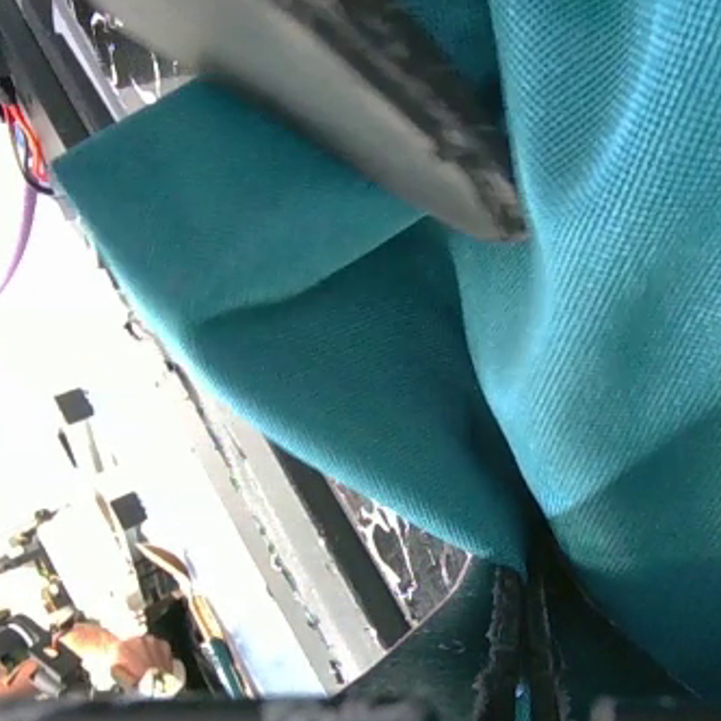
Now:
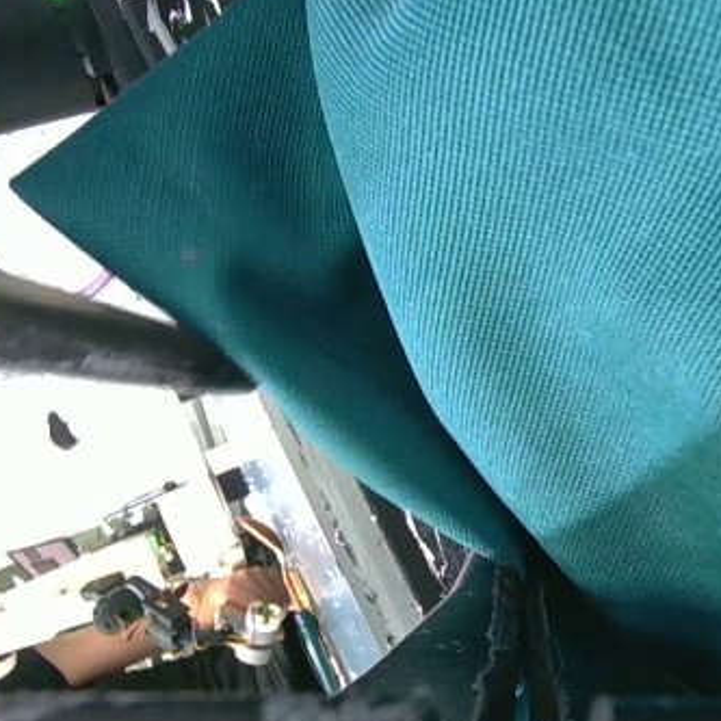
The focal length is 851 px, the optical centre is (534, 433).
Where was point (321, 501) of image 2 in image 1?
[254, 525]
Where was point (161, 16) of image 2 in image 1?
[74, 17]
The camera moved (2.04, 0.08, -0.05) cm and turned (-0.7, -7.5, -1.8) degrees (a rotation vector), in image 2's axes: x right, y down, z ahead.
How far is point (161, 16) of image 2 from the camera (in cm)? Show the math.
Match in image 1: (74, 17)
Lens distortion: too large to triangulate
Estimated depth ~ 28.2 cm
